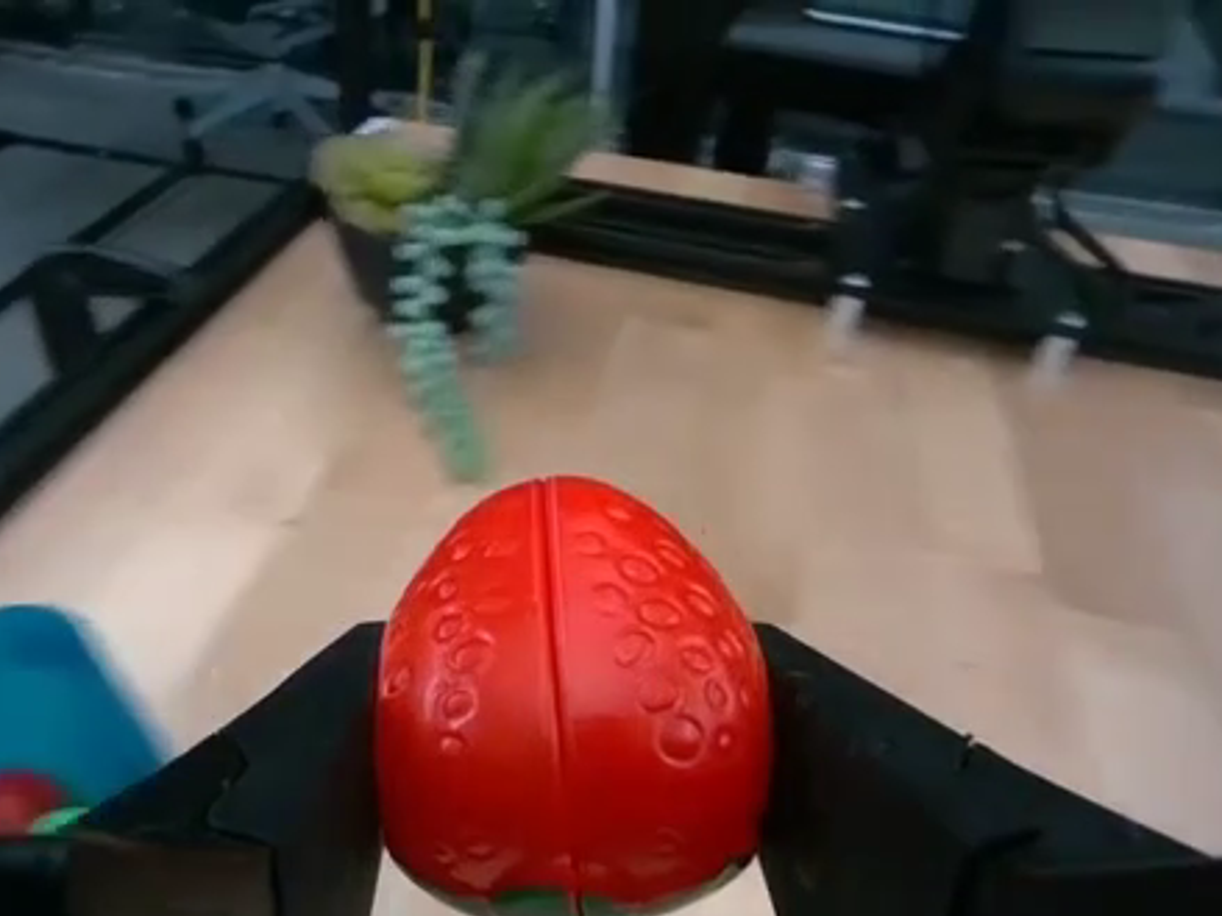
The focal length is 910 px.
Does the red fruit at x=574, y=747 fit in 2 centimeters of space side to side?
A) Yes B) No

B) No

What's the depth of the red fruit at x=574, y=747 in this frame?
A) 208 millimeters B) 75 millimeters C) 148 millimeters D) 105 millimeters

B) 75 millimeters

